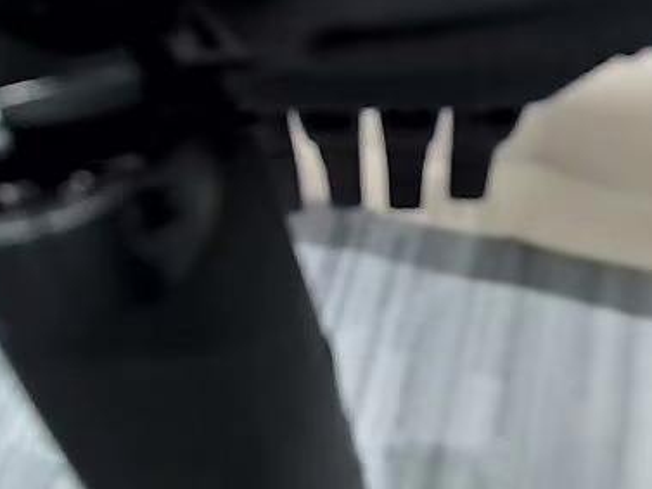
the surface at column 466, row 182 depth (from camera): 14 centimeters
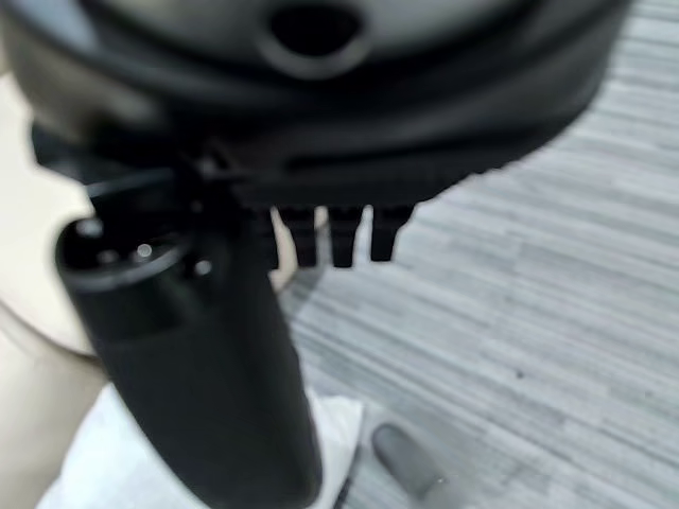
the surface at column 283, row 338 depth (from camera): 9 centimeters
